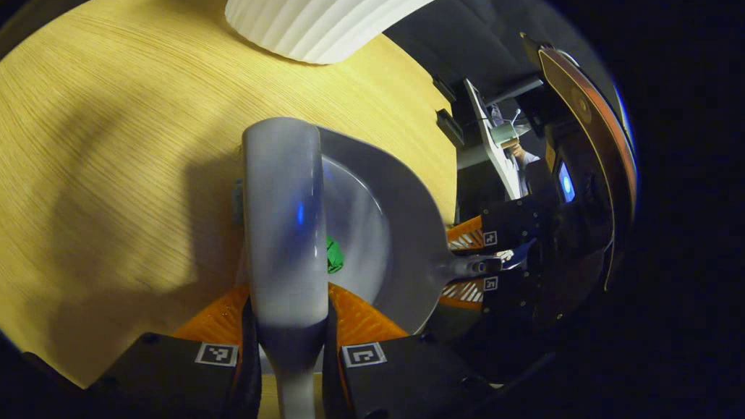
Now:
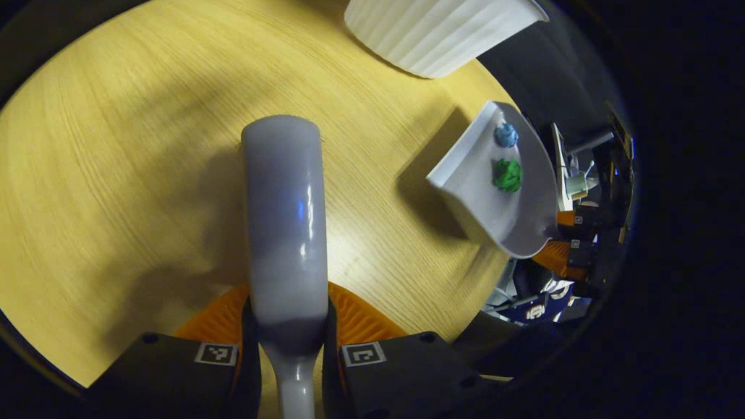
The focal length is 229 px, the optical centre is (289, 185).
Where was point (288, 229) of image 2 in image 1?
moved
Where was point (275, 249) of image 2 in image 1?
moved
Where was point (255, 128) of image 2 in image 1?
moved
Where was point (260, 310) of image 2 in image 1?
on the gripper
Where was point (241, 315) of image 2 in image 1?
on the gripper
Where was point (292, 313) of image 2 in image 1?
moved
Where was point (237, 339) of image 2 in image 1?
on the gripper
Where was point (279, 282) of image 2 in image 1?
moved
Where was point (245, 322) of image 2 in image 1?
on the gripper
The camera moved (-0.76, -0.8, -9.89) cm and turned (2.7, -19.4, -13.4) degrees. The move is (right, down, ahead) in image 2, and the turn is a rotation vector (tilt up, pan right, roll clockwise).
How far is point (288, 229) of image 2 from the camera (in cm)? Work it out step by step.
In image 1: it moved, so can't triangulate
Estimated depth ≈ 8.4 cm
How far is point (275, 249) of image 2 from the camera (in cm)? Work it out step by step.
In image 1: it moved, so can't triangulate
Estimated depth ≈ 8.3 cm
